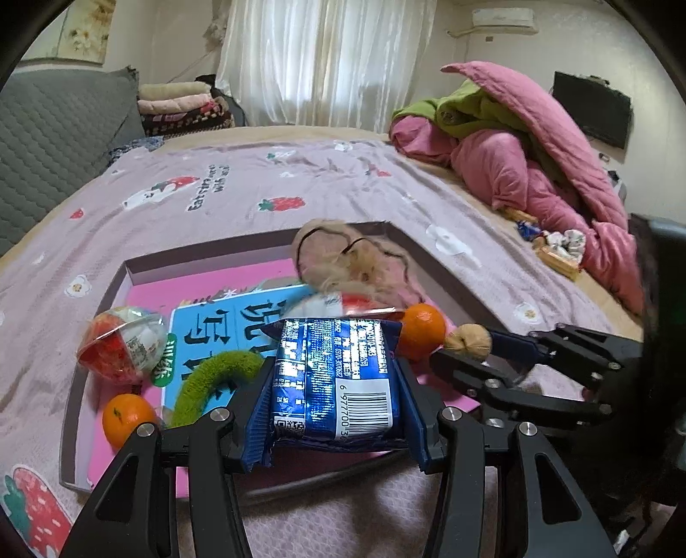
Taking 2 inches as the threshold, is the blue snack packet beyond it from the camera? Yes or no? It may not be in the frame, in which case answer "null".
Yes
Camera distance of pixel (314, 154), in inches? Just the number.
24.3
Point to a green plush strip, then give the depth in inches. It may not be in the frame, in which case answer "null".
(206, 382), 5.3 inches
what is distance between the blue booklet at (223, 322) and pixel (277, 307)
I need it in inches. Just the number. It may not be in the frame, in which case answer "null".
1.8
At which pixel can you see the shallow box, and how far away, in inches? It may not be in the frame, in which case answer "null".
(129, 275), 8.4 inches
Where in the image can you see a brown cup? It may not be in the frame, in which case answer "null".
null
